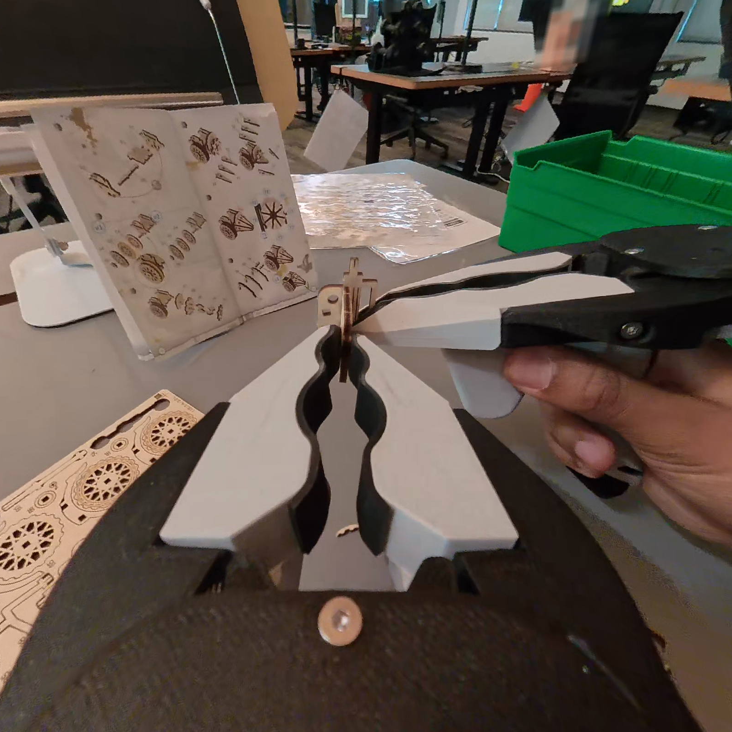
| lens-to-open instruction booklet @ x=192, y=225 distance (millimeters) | 282 |
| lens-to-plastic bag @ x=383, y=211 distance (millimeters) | 538 |
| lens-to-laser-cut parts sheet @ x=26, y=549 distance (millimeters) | 177 |
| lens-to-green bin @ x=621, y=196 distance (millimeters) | 348 |
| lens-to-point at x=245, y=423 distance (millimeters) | 87 |
